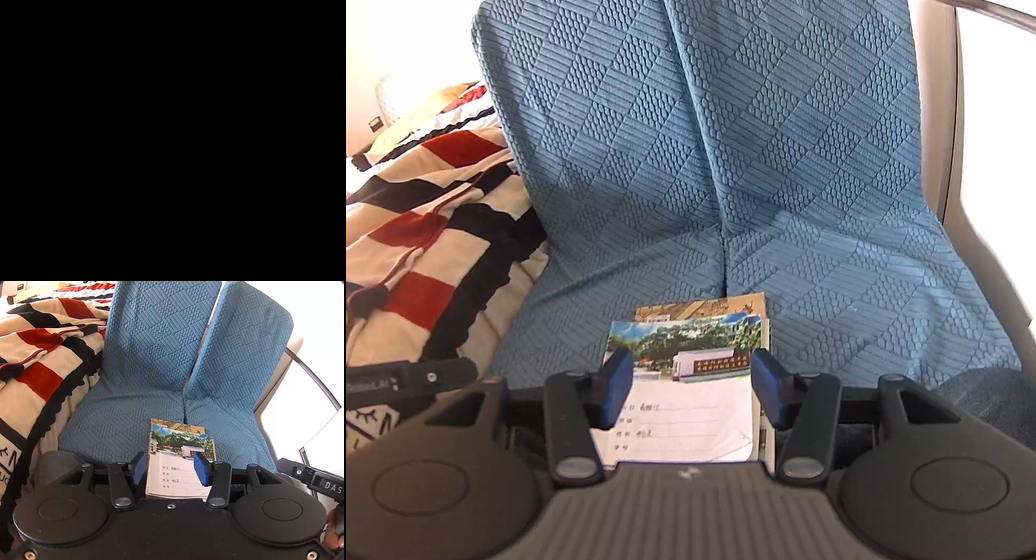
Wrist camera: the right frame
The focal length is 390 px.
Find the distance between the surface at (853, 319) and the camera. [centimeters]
47.2 cm
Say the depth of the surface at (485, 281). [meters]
0.591 m
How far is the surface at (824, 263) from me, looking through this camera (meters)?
0.560 m
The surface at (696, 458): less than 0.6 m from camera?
yes
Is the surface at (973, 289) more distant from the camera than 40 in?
no
